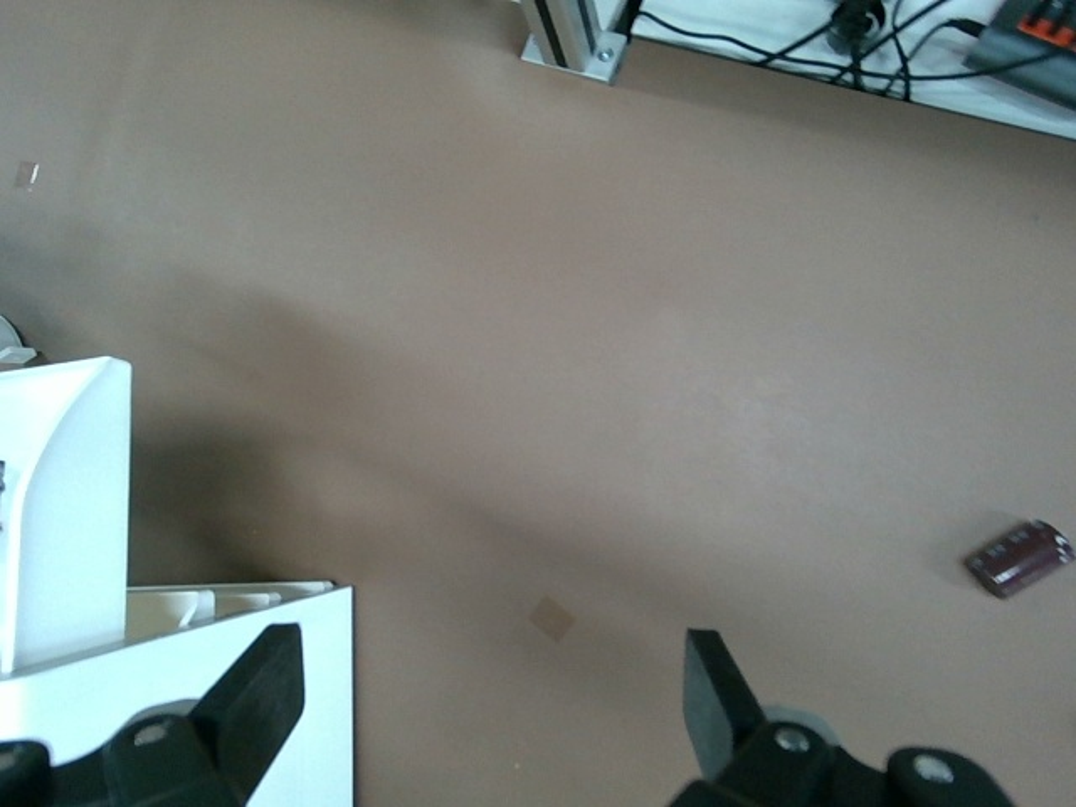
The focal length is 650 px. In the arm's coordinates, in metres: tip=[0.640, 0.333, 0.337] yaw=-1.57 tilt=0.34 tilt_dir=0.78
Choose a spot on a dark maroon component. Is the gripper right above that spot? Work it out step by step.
Dark maroon component: at (1019, 557)
Spot straight below the gripper: (633, 536)
Offset right in the image ≈ 0.248 m
Offset up in the image ≈ -0.010 m
Image right, in the arm's axes = (cos(yaw), sin(yaw)) = (cos(-1.57), sin(-1.57)) = (0.001, -1.000)
Image up, in the arm's axes = (-sin(yaw), cos(yaw)) = (1.000, 0.001)
Move = offset right · image right + offset up · image up = 0.248 · (0.001, -1.000) + (-0.010) · (1.000, 0.001) = (-0.010, -0.248) m
Goal = tip + move = (0.640, 0.333) + (-0.010, -0.248) = (0.630, 0.085) m
Length of the move = √((-0.010)² + (-0.248)²) = 0.248 m
Lined up (within 0.02 m)? 0.248 ≥ 0.02, so no
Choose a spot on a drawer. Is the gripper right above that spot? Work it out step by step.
Drawer: at (68, 505)
Spot straight below the gripper: (633, 536)
Offset right in the image ≈ -0.257 m
Offset up in the image ≈ 0.033 m
Image right, in the arm's axes = (cos(yaw), sin(yaw)) = (cos(-1.57), sin(-1.57)) = (0.001, -1.000)
Image up, in the arm's axes = (-sin(yaw), cos(yaw)) = (1.000, 0.001)
Move = offset right · image right + offset up · image up = -0.257 · (0.001, -1.000) + 0.033 · (1.000, 0.001) = (0.033, 0.257) m
Goal = tip + move = (0.640, 0.333) + (0.033, 0.257) = (0.673, 0.590) m
Length of the move = √(0.033² + 0.257²) = 0.259 m
Lined up (within 0.02 m)? 0.259 ≥ 0.02, so no
